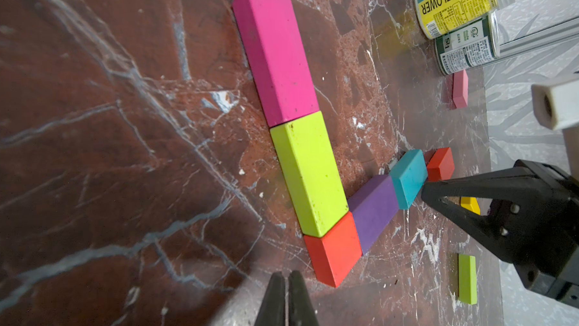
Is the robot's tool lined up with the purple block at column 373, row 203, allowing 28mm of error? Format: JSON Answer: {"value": false}
